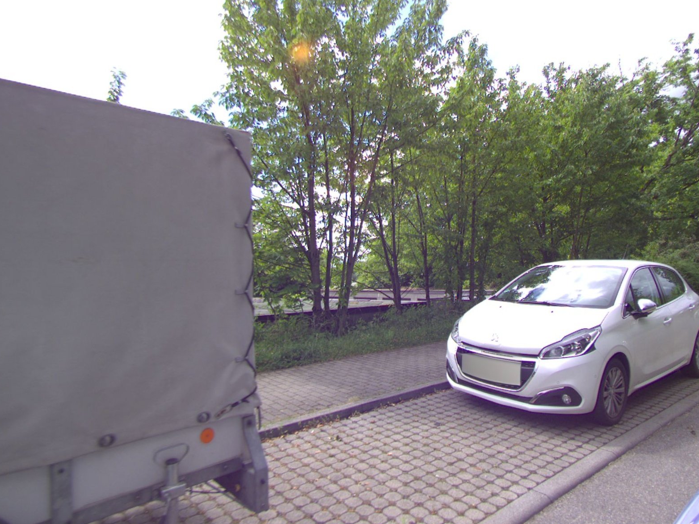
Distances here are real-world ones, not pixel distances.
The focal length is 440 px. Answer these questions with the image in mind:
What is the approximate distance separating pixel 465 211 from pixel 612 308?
699cm

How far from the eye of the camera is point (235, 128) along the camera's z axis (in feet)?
6.87

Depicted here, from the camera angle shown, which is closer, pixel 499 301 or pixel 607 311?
pixel 607 311

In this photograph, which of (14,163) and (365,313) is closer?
(14,163)

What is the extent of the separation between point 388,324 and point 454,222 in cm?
319

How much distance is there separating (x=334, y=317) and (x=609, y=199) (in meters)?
9.25

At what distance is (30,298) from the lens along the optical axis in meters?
1.54

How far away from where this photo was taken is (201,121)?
2.01 meters

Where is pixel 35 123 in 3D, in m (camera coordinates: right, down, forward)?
(-1.08, -0.46, 1.58)

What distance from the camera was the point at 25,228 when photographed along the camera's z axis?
1554 millimetres

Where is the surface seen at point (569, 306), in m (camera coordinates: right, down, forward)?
(2.17, 0.42, 4.27)

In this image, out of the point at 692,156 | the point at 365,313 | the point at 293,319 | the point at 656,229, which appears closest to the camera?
the point at 293,319

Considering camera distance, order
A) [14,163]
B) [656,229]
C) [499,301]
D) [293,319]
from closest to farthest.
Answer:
[14,163] → [499,301] → [293,319] → [656,229]

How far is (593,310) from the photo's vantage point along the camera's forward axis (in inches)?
162

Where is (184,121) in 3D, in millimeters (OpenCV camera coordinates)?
(-705, -584, 1936)

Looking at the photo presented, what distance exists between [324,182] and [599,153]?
7.68 m

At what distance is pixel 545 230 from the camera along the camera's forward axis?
14.3 metres

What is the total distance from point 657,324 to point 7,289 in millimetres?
5240

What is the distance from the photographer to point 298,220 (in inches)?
386

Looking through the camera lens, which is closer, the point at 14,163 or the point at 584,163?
the point at 14,163

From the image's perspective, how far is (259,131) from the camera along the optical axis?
213 centimetres

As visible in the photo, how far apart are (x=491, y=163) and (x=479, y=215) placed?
287 centimetres

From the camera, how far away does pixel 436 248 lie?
1205 cm
